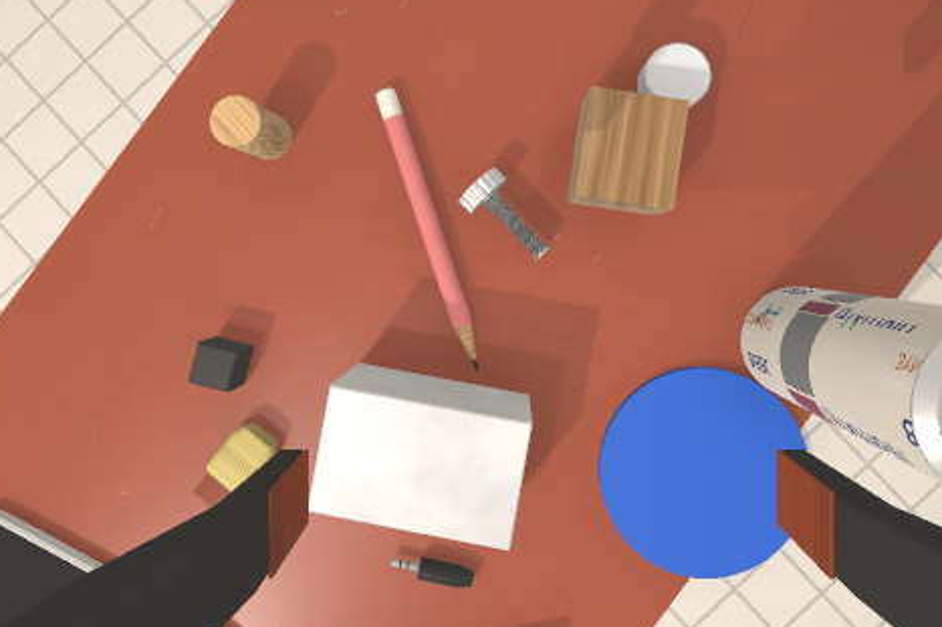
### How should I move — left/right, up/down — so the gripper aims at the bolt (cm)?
Left: 1.3 cm, up: 7.3 cm

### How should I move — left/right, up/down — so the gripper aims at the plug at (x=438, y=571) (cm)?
Left: 3.9 cm, down: 10.3 cm

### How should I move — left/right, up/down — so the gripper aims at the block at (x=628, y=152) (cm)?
Right: 4.6 cm, up: 9.4 cm

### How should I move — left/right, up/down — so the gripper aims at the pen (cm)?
Left: 4.5 cm, up: 6.6 cm

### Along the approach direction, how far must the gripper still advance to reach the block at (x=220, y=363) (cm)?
About 14.2 cm

